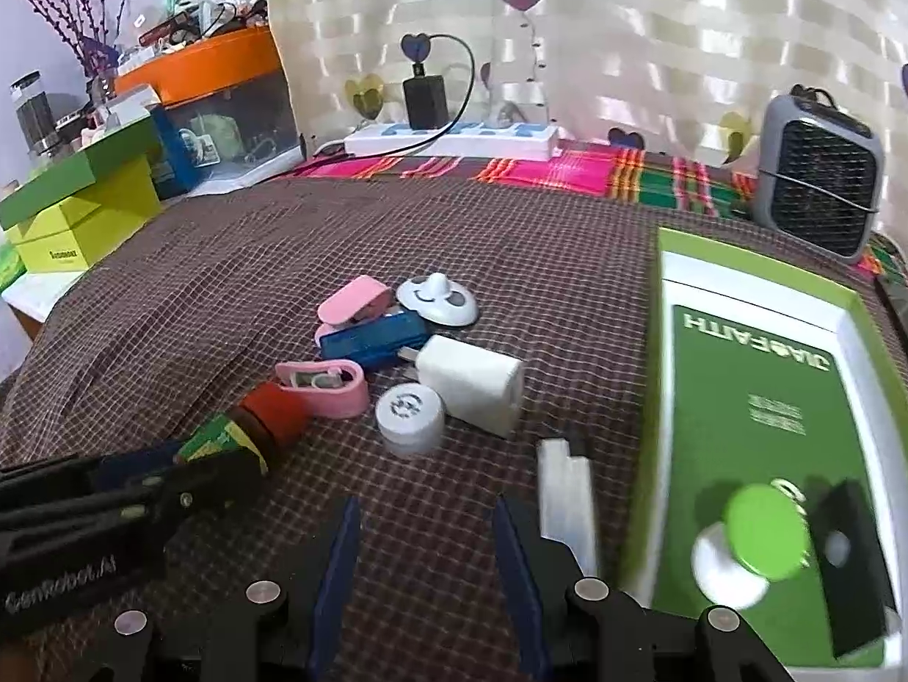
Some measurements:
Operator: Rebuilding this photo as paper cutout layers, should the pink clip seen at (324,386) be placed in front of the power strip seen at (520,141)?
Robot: Yes.
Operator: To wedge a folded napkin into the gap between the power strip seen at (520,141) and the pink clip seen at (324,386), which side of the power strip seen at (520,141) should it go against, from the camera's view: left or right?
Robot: Left.
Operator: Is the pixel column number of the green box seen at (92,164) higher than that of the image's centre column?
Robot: No.
